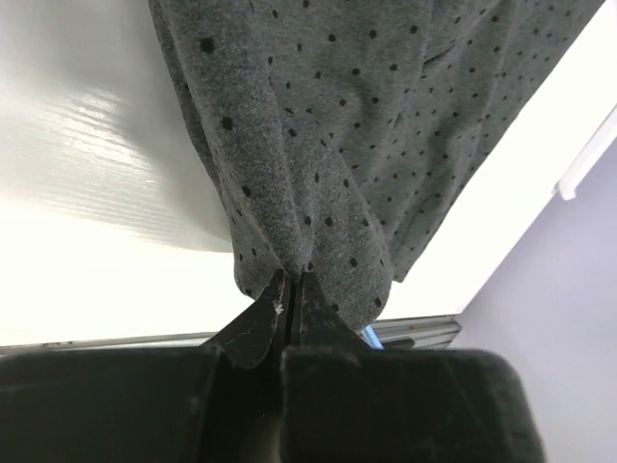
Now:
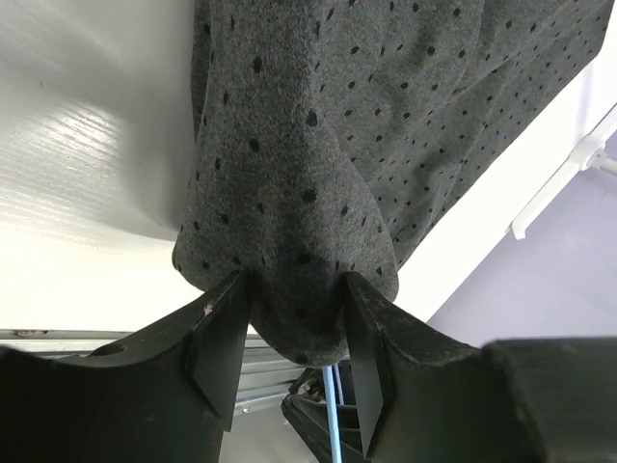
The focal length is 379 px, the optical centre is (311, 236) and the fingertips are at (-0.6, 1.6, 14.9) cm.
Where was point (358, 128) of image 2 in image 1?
[330, 123]
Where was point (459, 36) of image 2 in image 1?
[403, 13]
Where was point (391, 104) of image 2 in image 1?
[357, 92]
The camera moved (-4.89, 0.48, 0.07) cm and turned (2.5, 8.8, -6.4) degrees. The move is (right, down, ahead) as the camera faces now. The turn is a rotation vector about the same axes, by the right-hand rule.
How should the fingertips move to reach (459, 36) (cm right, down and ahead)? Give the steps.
Match in image 1: (403, 13)
Lens distortion: small
Corrected for the turn = (403, 13) rotated by (-2.5, -8.8, 6.4) degrees = (364, 48)
Parallax in x = 364 − 459 = -95 px
Pixels from centre = 364 − 311 = 53 px
Depth = (focal length × move right − pixels from centre × move ahead) ÷ parallax = (379 × (-4.89) − 53 × 0.07) ÷ (-95) = (-1853.31 − 3.71) ÷ (-95) = -1857.02 ÷ (-95) = 19.5 cm
Right of the camera ≈ 7.7 cm
Down from the camera ≈ -10.5 cm
From the fingertips = (right, down, depth) − fingertips = (7.7, -10.5, 19.5) − (-0.6, 1.6, 14.9) = (8.3, -12.1, 4.6) cm
Would closing now pinch that exact spot? no
